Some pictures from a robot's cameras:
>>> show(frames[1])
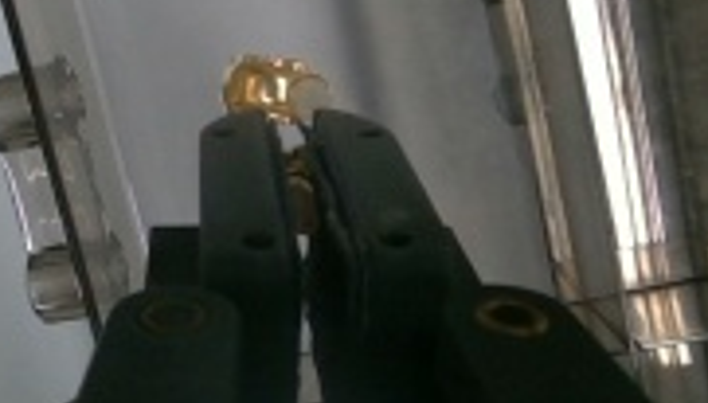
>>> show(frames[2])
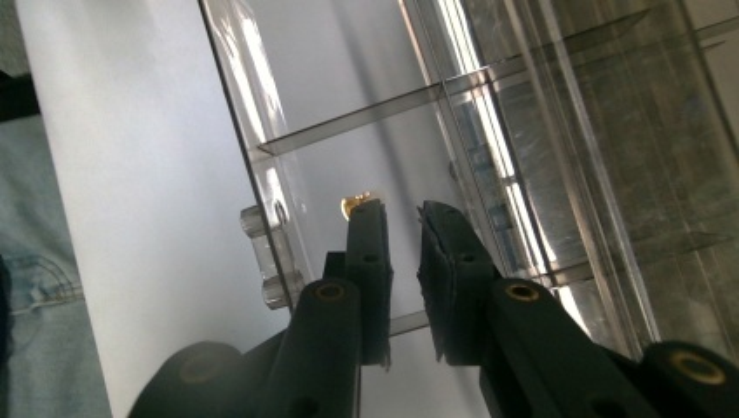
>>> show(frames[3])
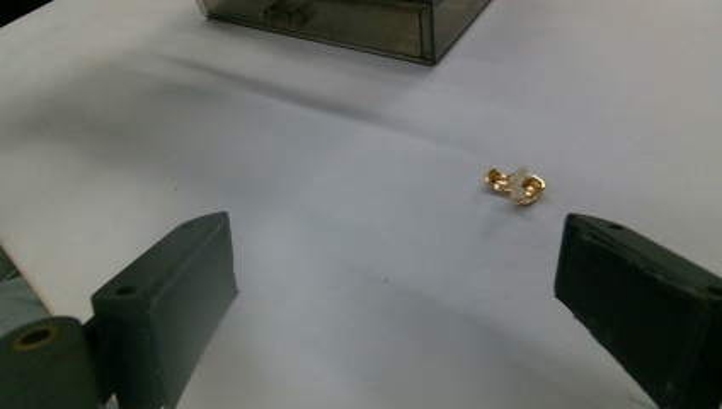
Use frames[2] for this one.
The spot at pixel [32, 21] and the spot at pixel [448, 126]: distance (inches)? Close to 9.7 in.
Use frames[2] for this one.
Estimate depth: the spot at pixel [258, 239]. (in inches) 5.0 in.
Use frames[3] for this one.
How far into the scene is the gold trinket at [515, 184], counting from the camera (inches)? Roughly 6.1 in.
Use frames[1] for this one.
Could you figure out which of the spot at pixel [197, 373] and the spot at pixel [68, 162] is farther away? That's the spot at pixel [68, 162].
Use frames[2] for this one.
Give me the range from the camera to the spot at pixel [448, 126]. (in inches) About 8.0 in.
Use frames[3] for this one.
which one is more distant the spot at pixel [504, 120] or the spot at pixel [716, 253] The spot at pixel [504, 120], I'd say.
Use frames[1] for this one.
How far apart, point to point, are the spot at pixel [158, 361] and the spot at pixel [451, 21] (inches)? It comes to 5.6 in.
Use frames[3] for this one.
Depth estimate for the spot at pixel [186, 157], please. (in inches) 8.6 in from the camera.
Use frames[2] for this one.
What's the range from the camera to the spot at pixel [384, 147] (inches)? I'd say 8.1 in.
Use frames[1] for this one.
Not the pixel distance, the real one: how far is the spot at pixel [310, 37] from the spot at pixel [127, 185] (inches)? I'd say 2.1 in.
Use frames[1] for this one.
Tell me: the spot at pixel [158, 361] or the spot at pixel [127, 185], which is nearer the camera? The spot at pixel [158, 361] is the nearer one.
